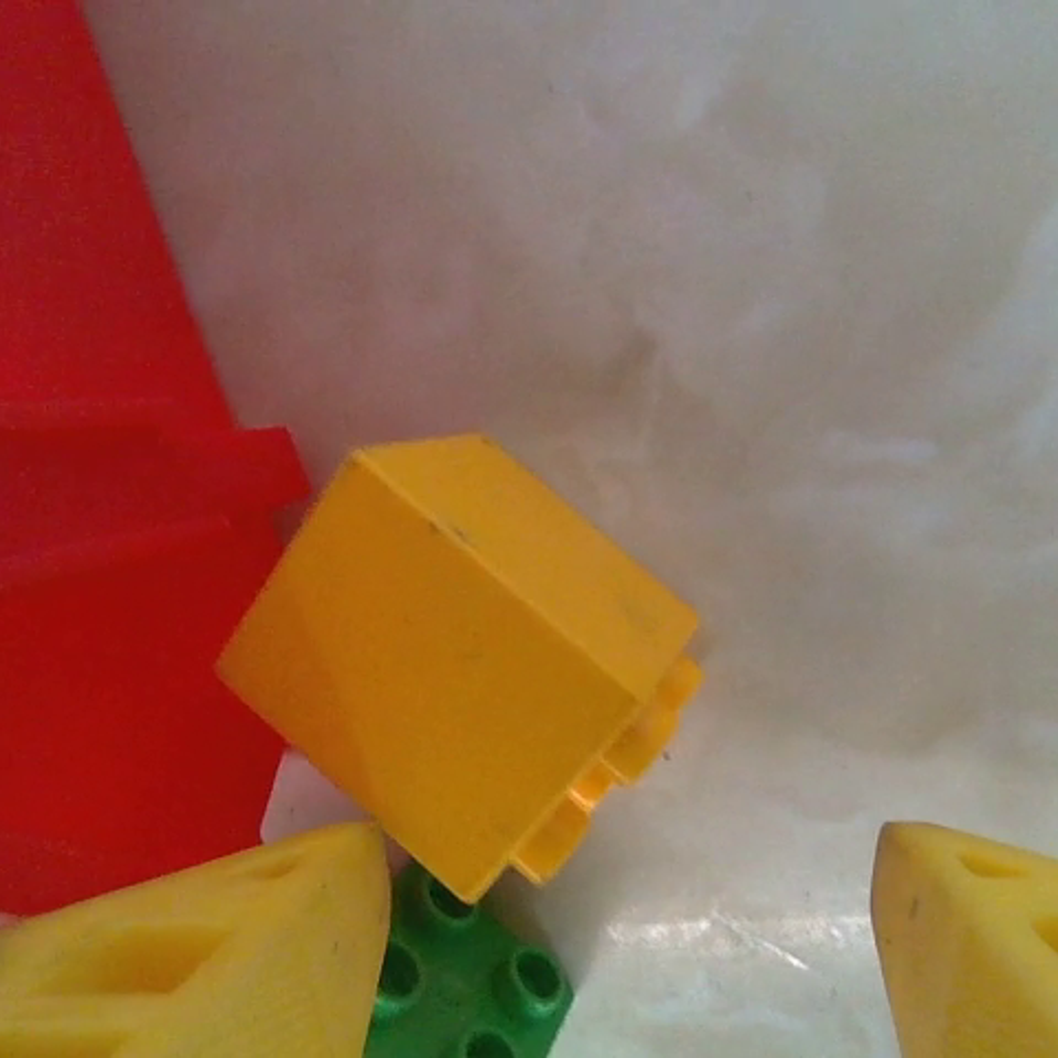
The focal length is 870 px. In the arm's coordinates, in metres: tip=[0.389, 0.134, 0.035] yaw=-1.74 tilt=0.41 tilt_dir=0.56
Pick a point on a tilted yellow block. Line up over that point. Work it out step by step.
Tilted yellow block: pixel (461, 664)
Where the gripper would land: (682, 773)
Gap right in the picture ≈ -0.016 m
Gap up in the picture ≈ 0.024 m
Picture right, in the arm's axes = (cos(yaw), sin(yaw)) = (cos(-1.74), sin(-1.74)) = (-0.168, -0.986)
Picture up, in the arm's axes = (-sin(yaw), cos(yaw)) = (0.986, -0.168)
Move = gap right × picture right + gap up × picture up = -0.016 × (-0.168, -0.986) + 0.024 × (0.986, -0.168) = (0.026, 0.012) m
New position = tip + move = (0.389, 0.134) + (0.026, 0.012) = (0.415, 0.146) m
Distance to move = √(0.026² + 0.012²) = 0.029 m
Lined up before moving (within 0.02 m)? 0.029 ≥ 0.02, so no
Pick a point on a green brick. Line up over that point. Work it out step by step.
Green brick: pixel (474, 979)
Where the gripper would land: (682, 773)
Gap right in the picture ≈ -0.026 m
Gap up in the picture ≈ -0.027 m
Picture right, in the arm's axes = (cos(yaw), sin(yaw)) = (cos(-1.74), sin(-1.74)) = (-0.168, -0.986)
Picture up, in the arm's axes = (-sin(yaw), cos(yaw)) = (0.986, -0.168)
Move = gap right × picture right + gap up × picture up = -0.026 × (-0.168, -0.986) + (-0.027) × (0.986, -0.168) = (-0.022, 0.030) m
New position = tip + move = (0.389, 0.134) + (-0.022, 0.030) = (0.367, 0.164) m
Distance to move = √((-0.022)² + 0.030²) = 0.037 m
Lined up before moving (within 0.02 m)? 0.037 ≥ 0.02, so no
